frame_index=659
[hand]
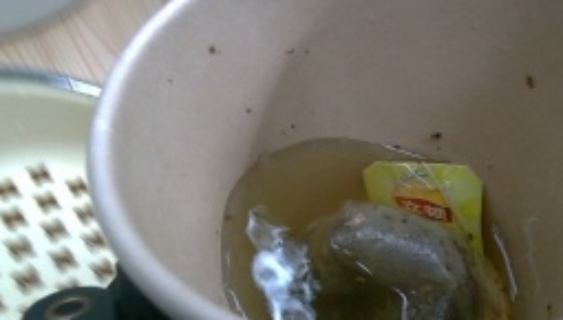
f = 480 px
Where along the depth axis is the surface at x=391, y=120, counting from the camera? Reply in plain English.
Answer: Roughly 4.9 inches from the viewpoint.
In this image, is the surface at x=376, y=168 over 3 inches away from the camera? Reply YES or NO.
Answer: YES
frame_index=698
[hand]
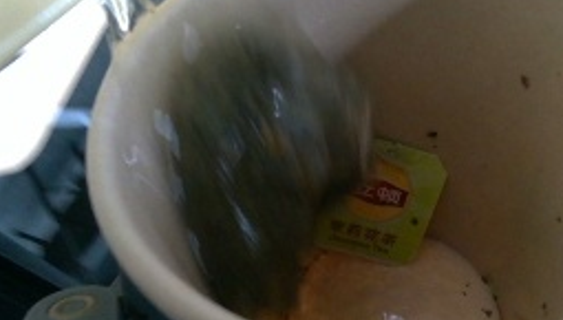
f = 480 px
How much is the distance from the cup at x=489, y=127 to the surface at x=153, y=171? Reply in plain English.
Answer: ~3.1 inches
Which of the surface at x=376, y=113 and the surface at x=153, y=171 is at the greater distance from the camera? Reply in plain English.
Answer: The surface at x=376, y=113 is the farther one.
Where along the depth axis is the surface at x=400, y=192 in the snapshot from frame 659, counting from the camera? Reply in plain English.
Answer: It's 5.0 inches away.
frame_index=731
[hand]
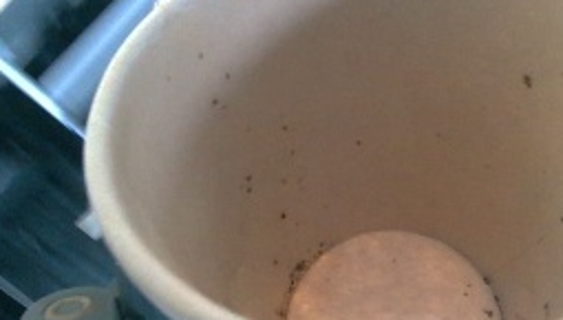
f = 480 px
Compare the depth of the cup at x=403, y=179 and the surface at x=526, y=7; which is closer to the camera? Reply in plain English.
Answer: The surface at x=526, y=7 is in front.
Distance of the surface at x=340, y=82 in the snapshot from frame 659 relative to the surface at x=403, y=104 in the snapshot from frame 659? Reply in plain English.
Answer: approx 0.7 inches
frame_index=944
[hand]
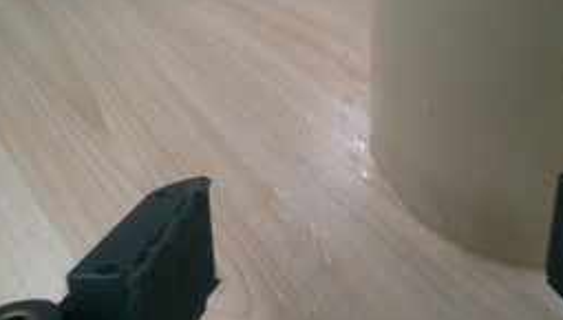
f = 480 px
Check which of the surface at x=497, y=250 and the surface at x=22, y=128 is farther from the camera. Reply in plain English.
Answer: The surface at x=22, y=128 lies farther out.
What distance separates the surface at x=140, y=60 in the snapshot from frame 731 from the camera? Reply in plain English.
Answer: 3.1 inches.
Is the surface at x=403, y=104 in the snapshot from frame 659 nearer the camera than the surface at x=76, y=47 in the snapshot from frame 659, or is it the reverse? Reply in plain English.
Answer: the surface at x=403, y=104 in the snapshot from frame 659
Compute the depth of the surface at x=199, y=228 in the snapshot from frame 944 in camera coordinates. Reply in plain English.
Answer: 3.4 inches.
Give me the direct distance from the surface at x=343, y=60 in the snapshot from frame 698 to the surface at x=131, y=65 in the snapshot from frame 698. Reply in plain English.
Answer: Estimated: 2.1 inches.
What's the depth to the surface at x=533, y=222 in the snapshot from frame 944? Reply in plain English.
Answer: Somewhere near 5.7 inches.
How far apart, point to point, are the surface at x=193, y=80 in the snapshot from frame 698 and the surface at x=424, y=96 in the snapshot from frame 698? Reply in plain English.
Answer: It's about 2.4 inches.
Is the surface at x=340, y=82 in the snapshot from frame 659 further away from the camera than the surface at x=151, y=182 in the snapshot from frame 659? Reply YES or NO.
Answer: YES
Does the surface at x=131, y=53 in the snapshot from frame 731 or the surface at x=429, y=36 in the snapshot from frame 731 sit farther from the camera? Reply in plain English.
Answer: It's the surface at x=429, y=36 in the snapshot from frame 731.
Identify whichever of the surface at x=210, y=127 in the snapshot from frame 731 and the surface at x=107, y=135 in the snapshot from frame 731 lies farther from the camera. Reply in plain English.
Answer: It would be the surface at x=210, y=127 in the snapshot from frame 731.
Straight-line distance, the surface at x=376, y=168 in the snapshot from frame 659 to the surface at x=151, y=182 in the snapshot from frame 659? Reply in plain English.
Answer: I'd say 2.7 inches.
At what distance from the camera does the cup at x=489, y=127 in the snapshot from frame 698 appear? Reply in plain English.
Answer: Somewhere near 4.4 inches.
